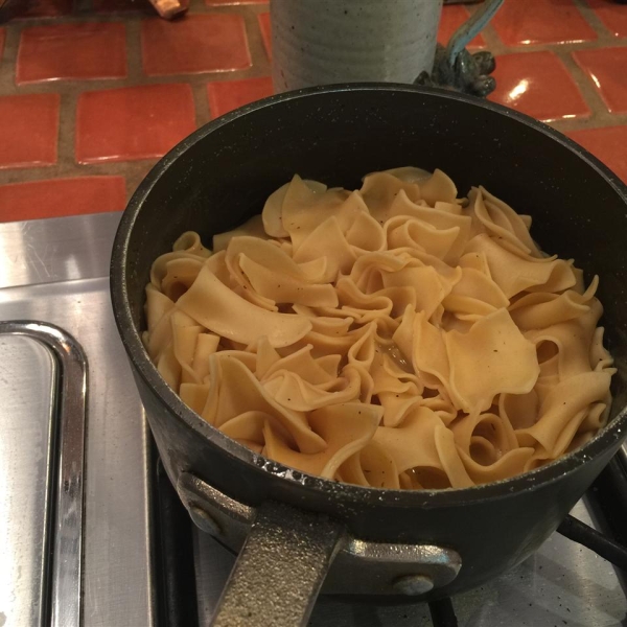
Can you see whether the red brick tile at pixel (133, 122) or point (271, 442) is farther from the camera?
(A) the red brick tile at pixel (133, 122) (B) point (271, 442)
Answer: (A) the red brick tile at pixel (133, 122)
Can you see whether point (485, 252) or point (387, 457) is farther from the camera?
(A) point (485, 252) (B) point (387, 457)
Answer: (A) point (485, 252)
How far into the scene is point (93, 303), counting from the camera?
(A) 51.6 cm (B) 94.5 cm (C) 28.1 cm
Answer: (A) 51.6 cm
